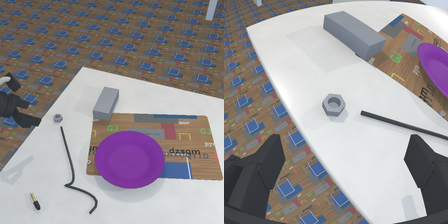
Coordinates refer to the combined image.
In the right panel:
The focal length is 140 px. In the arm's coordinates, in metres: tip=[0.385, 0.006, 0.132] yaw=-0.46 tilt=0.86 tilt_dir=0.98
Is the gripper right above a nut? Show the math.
Nut: at (334, 100)
Where the gripper would land, going straight down: (334, 160)
Error right in the picture ≈ -0.003 m
Error up in the picture ≈ 0.078 m
Picture right, in the arm's axes = (cos(yaw), sin(yaw)) = (cos(-0.46), sin(-0.46)) = (0.896, -0.444)
Picture up, in the arm's axes = (-sin(yaw), cos(yaw)) = (0.444, 0.896)
Move = error right × picture right + error up × picture up = -0.003 × (0.896, -0.444) + 0.078 × (0.444, 0.896) = (0.032, 0.071) m
Goal = tip + move = (0.385, 0.006) + (0.032, 0.071) = (0.417, 0.077) m
Distance to move = √(0.032² + 0.071²) = 0.078 m
Lined up (within 0.02 m)? 0.078 ≥ 0.02, so no
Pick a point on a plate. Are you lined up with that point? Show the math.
Plate: at (447, 75)
Where the gripper would land, going straight down: (334, 160)
Error right in the picture ≈ 0.265 m
Error up in the picture ≈ 0.181 m
Picture right, in the arm's axes = (cos(yaw), sin(yaw)) = (cos(-0.46), sin(-0.46)) = (0.896, -0.444)
Picture up, in the arm's axes = (-sin(yaw), cos(yaw)) = (0.444, 0.896)
Move = error right × picture right + error up × picture up = 0.265 × (0.896, -0.444) + 0.181 × (0.444, 0.896) = (0.318, 0.045) m
Goal = tip + move = (0.385, 0.006) + (0.318, 0.045) = (0.703, 0.051) m
Distance to move = √(0.318² + 0.045²) = 0.321 m
Lined up (within 0.02 m)? 0.321 ≥ 0.02, so no
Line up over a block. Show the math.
Block: at (354, 34)
Where the gripper would land, going straight down: (334, 160)
Error right in the picture ≈ 0.024 m
Error up in the picture ≈ 0.197 m
Picture right, in the arm's axes = (cos(yaw), sin(yaw)) = (cos(-0.46), sin(-0.46)) = (0.896, -0.444)
Picture up, in the arm's axes = (-sin(yaw), cos(yaw)) = (0.444, 0.896)
Move = error right × picture right + error up × picture up = 0.024 × (0.896, -0.444) + 0.197 × (0.444, 0.896) = (0.109, 0.166) m
Goal = tip + move = (0.385, 0.006) + (0.109, 0.166) = (0.494, 0.172) m
Distance to move = √(0.109² + 0.166²) = 0.199 m
Lined up before the move (within 0.02 m)? 0.199 ≥ 0.02, so no
